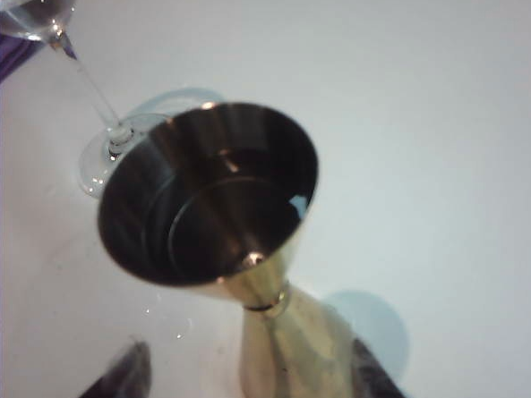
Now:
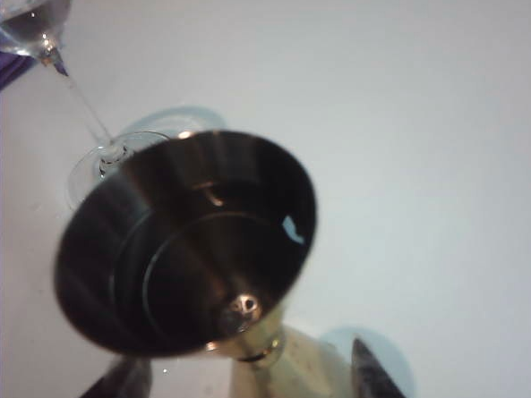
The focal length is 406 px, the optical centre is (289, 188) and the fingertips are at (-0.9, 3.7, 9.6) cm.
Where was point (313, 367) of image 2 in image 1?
[316, 320]
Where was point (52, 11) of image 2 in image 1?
out of view
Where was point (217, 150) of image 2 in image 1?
[231, 121]
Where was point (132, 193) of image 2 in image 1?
[160, 157]
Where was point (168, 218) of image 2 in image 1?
[190, 182]
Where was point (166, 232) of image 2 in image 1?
[187, 194]
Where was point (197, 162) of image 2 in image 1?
[215, 131]
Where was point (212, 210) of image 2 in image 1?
[228, 175]
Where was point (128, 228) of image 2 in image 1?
[156, 189]
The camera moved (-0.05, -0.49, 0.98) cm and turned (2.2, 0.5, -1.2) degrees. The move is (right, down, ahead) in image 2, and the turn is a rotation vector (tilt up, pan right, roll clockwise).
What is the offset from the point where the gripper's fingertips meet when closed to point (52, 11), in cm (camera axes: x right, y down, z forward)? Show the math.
Match in image 1: out of view, so can't triangulate
Estimated depth ≈ 17.1 cm
Right of the camera = (x - centre x) × depth / focal length = (52 - 289) × 17.1 / 406 = -10.0 cm
Down from the camera = (y - centre y) × depth / focal length = (11 - 188) × 17.1 / 406 = -7.5 cm
From the fingertips = (right, down, depth) - fingertips = (-10.0, -7.5, 17.1) - (-0.9, 3.7, 9.6) = (-9.1, -11.2, 7.5) cm
Would closing now pinch that exact spot? no
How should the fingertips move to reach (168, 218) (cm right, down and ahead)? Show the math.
Match in image 1: (190, 182)
Lens distortion: small
Corrected for the turn = (190, 182) rotated by (-2.2, -0.5, 1.2) degrees = (186, 195)
Disparity in y = 195 - 218 = -23 px
Pixels from centre = 195 - 188 = 7 px
Depth = (focal length × move down - pixels from centre × move ahead) / disparity = (406 × (-0.49) - 7 × 0.98) / (-23) = (-198.94 - 6.86) / (-23) = -205.8 / (-23) = 8.9 cm
Right of the camera = (x - centre x) × depth / focal length = (168 - 289) × 8.9 / 406 = -2.7 cm
Down from the camera = (y - centre y) × depth / focal length = (218 - 188) × 8.9 / 406 = 0.7 cm
From the fingertips = (right, down, depth) - fingertips = (-2.7, 0.7, 8.9) - (-0.9, 3.7, 9.6) = (-1.8, -3.0, -0.7) cm
Would closing now pinch that exact spot? no
